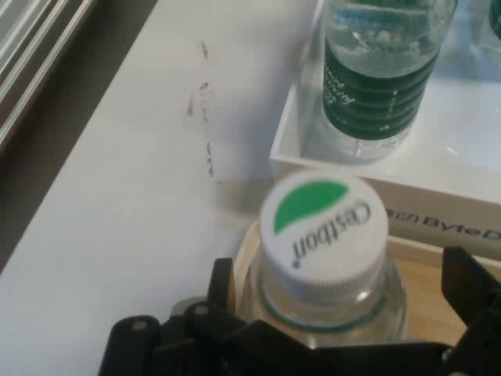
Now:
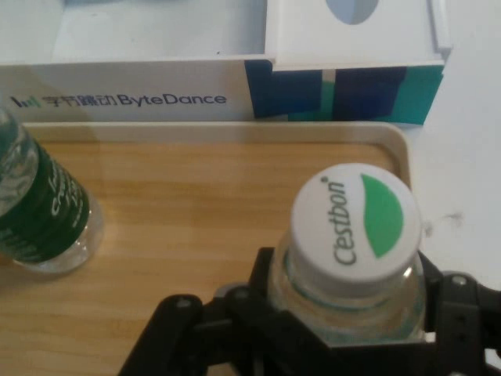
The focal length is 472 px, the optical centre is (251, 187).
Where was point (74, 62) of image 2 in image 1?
[411, 183]
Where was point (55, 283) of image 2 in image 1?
out of view
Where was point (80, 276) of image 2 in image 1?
out of view
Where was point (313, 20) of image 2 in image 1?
out of view
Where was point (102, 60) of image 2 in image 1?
[450, 189]
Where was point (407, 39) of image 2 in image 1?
out of view
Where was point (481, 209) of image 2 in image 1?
out of view
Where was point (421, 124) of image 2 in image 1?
out of view
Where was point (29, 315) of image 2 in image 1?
out of view
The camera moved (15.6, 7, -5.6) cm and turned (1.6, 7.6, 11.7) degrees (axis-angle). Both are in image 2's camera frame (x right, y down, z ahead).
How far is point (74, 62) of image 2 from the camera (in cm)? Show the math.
In image 1: (411, 183)
Lens distortion: small
Corrected for the turn = (411, 183) rotated by (-1.6, -7.6, -11.7) degrees = (342, 171)
Disparity in x = 342 - 74 = 268 px
Pixels from centre = 342 - 251 = 91 px
Depth = (focal length · move right - pixels from centre · move ahead) / disparity = (472 · 15.6 - 91 · (-5.6)) / 268 = (7363.2 - (-509.6)) / 268 = 7872.8 / 268 = 29.4 cm
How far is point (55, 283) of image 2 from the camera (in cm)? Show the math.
In image 1: out of view, so can't triangulate
Estimated depth ≈ 31.7 cm
